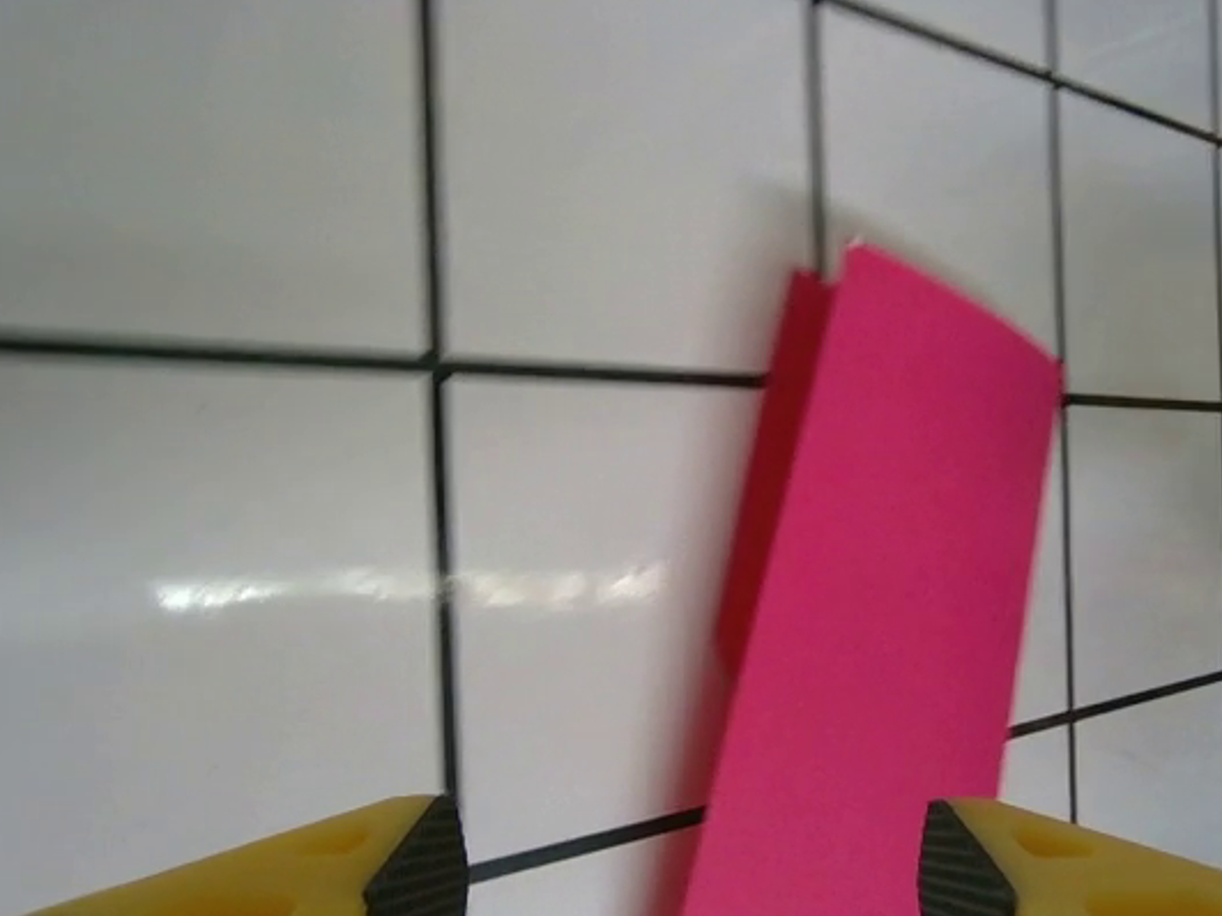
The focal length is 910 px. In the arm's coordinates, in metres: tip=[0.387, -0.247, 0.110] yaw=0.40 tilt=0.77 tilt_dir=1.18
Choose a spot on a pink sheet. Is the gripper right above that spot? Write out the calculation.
Pink sheet: at (871, 707)
Going straight down, the gripper lands at: (405, 710)
Error right in the picture ≈ 0.108 m
Error up in the picture ≈ -0.007 m
Picture right, in the arm's axes = (cos(yaw), sin(yaw)) = (cos(0.40), sin(0.40)) = (0.921, 0.389)
Picture up, in the arm's axes = (-sin(yaw), cos(yaw)) = (-0.389, 0.921)
Move = error right * picture right + error up * picture up = 0.108 * (0.921, 0.389) + (-0.007) * (-0.389, 0.921) = (0.102, 0.036) m
New position = tip + move = (0.387, -0.247) + (0.102, 0.036) = (0.489, -0.211) m
Length of the move = sqrt(0.102^2 + 0.036^2) = 0.108 m
Lined up (within 0.02 m)? 0.108 >= 0.02, so no
